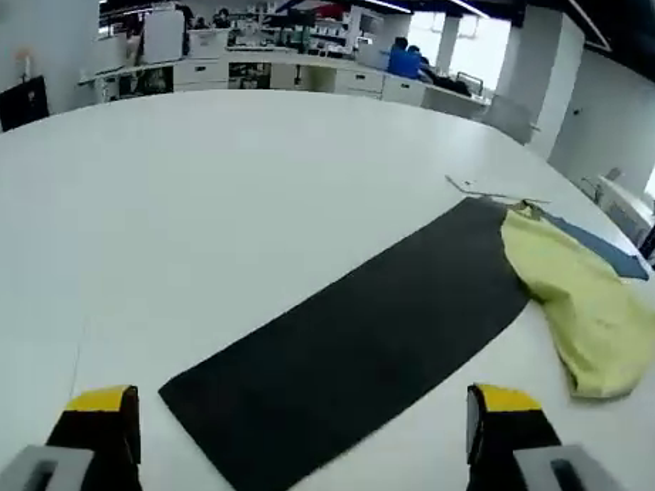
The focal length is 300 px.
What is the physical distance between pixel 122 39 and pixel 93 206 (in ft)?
6.90

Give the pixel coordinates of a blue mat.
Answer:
(604, 250)

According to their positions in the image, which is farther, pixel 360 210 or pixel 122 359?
pixel 360 210

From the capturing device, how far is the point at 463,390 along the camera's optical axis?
17.2 centimetres

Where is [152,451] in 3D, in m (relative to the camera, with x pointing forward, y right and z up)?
(0.108, -0.089, -0.107)

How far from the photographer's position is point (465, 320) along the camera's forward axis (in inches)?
8.68

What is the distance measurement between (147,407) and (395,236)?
0.26m

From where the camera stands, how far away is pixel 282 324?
0.630 ft

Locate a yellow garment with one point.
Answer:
[584, 307]

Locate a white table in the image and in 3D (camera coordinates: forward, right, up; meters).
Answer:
(115, 230), at (0.232, -0.198, 0.017)

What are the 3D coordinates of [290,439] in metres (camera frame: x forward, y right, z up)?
(0.134, -0.018, -0.102)

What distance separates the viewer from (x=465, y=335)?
20.8 centimetres

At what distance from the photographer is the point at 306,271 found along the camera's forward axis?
0.770 ft

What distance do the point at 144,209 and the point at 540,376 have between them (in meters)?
0.40

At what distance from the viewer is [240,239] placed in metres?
0.25

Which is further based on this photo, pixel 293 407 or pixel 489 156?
pixel 489 156

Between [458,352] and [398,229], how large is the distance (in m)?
0.15

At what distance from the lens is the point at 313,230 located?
27.8 centimetres

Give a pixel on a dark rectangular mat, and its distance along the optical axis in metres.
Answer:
(358, 342), 0.191 metres

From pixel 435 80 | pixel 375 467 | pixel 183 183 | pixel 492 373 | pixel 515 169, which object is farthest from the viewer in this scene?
pixel 435 80

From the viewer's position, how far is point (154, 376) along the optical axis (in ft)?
0.47
